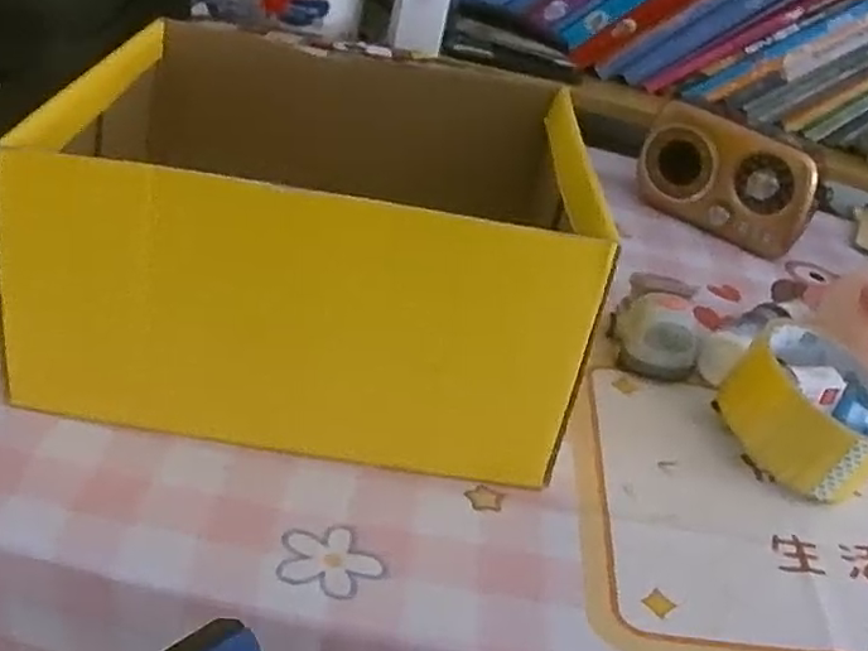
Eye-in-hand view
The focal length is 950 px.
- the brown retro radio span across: 9 cm
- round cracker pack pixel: round cracker pack not found
